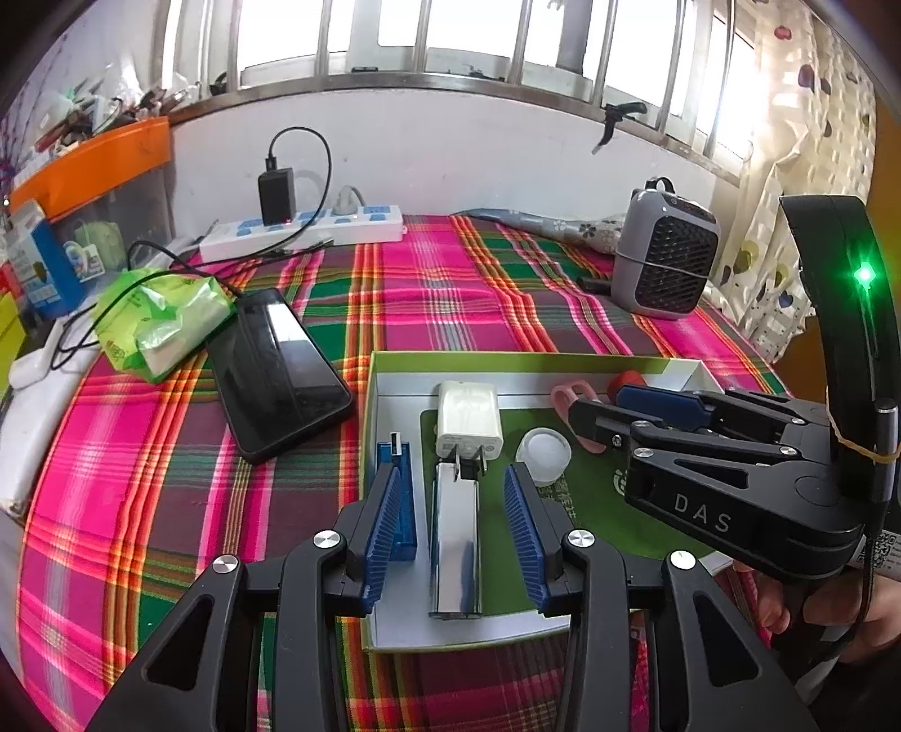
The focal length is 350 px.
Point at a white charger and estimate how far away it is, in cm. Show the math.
Location: (467, 407)
Edge pixels: (438, 419), (500, 422)
Apparent span = √((500 - 438)² + (422 - 419)²) = 62 px
Physical span ≈ 3.2 cm
Depth = focal length × physical span / apparent span = 350 × 3.2 / 62 = 18.1 cm
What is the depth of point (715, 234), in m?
0.25
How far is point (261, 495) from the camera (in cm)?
15.2
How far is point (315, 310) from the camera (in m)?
0.26
